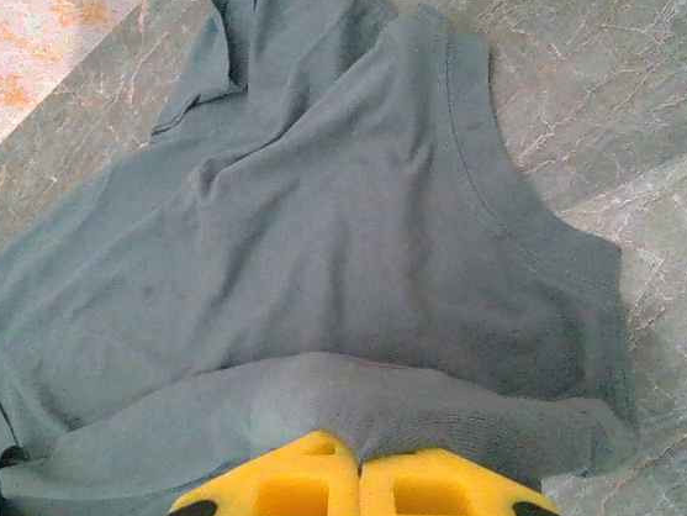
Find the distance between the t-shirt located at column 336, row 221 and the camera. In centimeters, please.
33 centimeters

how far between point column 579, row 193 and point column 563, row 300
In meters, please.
0.06 meters

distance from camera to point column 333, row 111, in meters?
0.33 meters

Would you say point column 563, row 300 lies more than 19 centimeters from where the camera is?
yes

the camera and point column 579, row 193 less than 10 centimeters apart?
no

